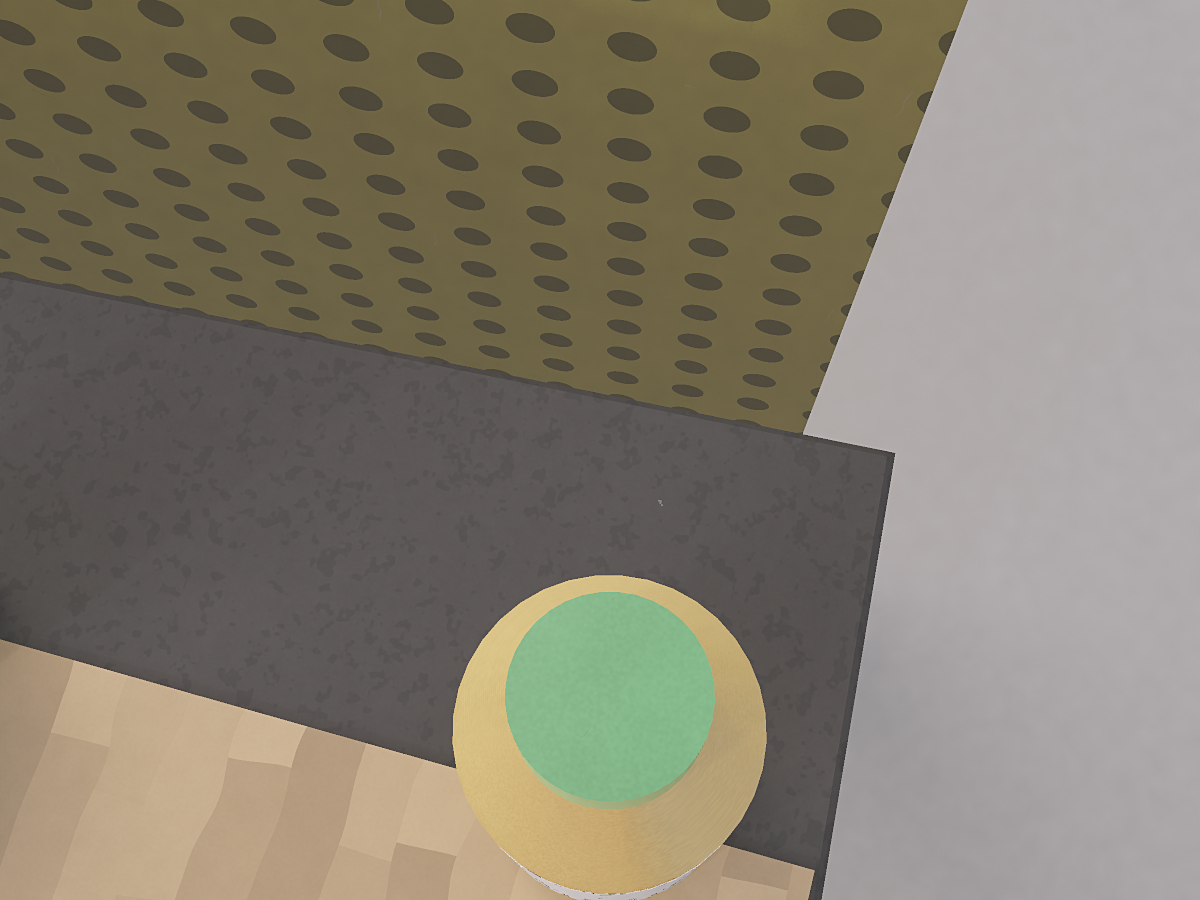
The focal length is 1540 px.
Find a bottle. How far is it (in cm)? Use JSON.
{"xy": [609, 736], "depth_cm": 21.8}
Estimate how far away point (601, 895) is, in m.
0.26
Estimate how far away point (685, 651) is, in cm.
22.2
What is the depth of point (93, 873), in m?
0.33
